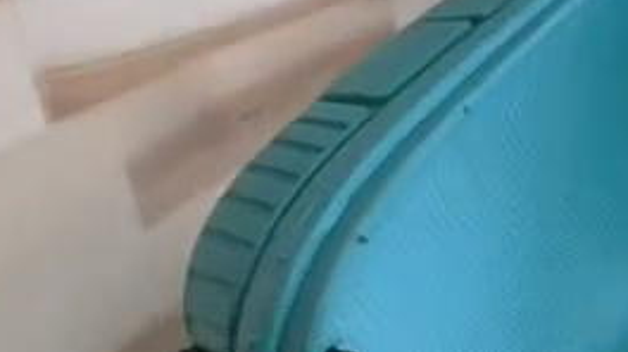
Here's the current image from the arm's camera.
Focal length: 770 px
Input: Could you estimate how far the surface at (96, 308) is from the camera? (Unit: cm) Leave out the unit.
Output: 24.0
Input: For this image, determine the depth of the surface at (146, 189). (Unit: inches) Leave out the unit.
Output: 10.3
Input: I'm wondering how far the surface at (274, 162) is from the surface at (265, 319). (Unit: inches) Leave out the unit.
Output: 0.9
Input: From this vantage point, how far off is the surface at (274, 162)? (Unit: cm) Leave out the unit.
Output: 10.5
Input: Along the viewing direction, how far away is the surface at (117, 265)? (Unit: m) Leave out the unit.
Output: 0.249
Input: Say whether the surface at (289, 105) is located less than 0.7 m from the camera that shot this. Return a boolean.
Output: True
